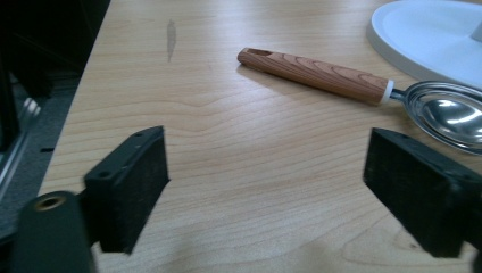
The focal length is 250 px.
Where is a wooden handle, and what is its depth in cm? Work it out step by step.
Location: (354, 83)
Edges: (238, 55), (390, 93)
Size in the image = √((390 − 238)² + (93 − 55)²) = 157 px
Actual size ≈ 12.1 cm
Depth = focal length × actual size / size in the image = 250 × 12.1 / 157 = 19.3 cm
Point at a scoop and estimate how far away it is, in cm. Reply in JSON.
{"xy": [442, 105], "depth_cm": 17.1}
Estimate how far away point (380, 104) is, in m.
0.187
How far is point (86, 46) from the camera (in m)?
1.076
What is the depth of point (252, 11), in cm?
29.9
